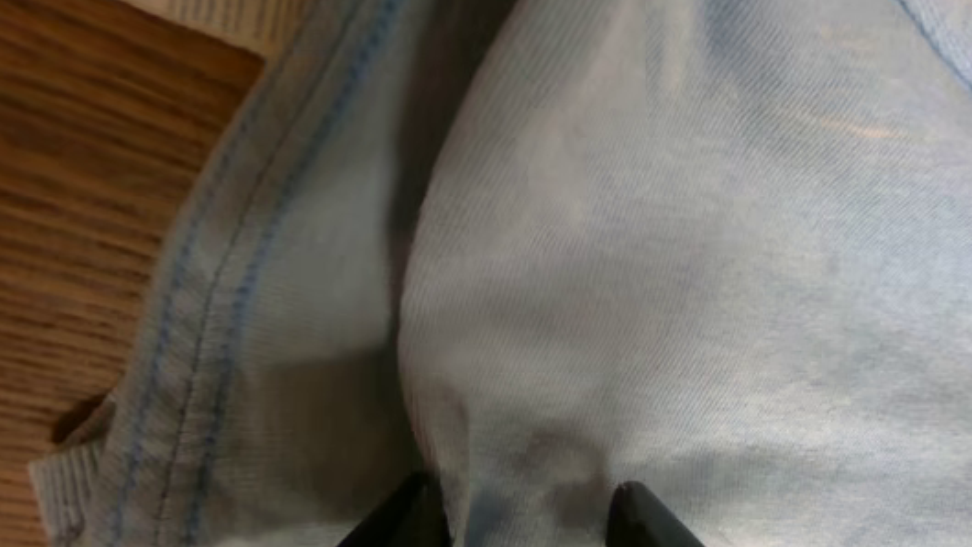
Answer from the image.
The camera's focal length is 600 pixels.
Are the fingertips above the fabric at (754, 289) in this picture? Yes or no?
no
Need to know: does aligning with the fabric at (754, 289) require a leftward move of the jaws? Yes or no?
no
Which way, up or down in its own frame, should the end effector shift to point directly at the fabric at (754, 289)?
up
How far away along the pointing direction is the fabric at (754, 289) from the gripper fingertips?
2.4 cm
